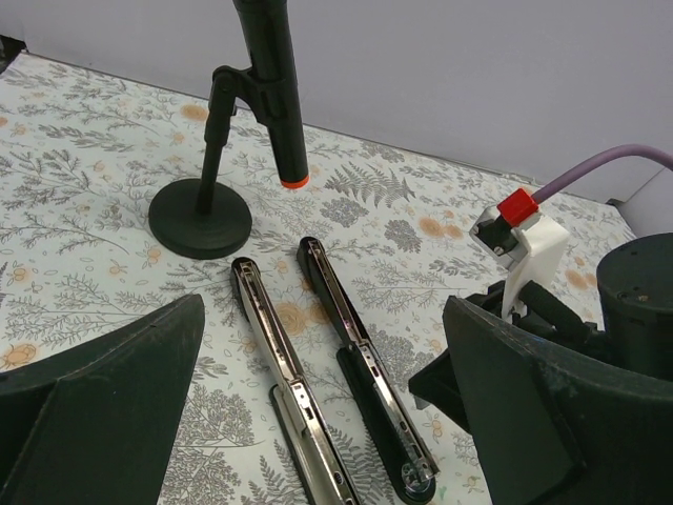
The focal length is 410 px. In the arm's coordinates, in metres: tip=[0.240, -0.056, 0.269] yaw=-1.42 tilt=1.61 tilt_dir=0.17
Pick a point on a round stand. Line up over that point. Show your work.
Round stand: pixel (195, 236)
Going straight down, the gripper lands at: (216, 478)
Offset right in the image ~ -0.068 m
Offset up in the image ~ 0.229 m
Image right, in the arm's axes = (cos(yaw), sin(yaw)) = (cos(-1.42), sin(-1.42)) = (0.150, -0.989)
Image up, in the arm's axes = (-sin(yaw), cos(yaw)) = (0.989, 0.150)
Move = offset right * image right + offset up * image up = -0.068 * (0.150, -0.989) + 0.229 * (0.989, 0.150) = (0.216, 0.102) m
Goal = tip + move = (0.240, -0.056) + (0.216, 0.102) = (0.456, 0.046) m
Distance to move = sqrt(0.216**2 + 0.102**2) = 0.239 m
Lined up to begin with (within 0.02 m)? 0.239 >= 0.02, so no
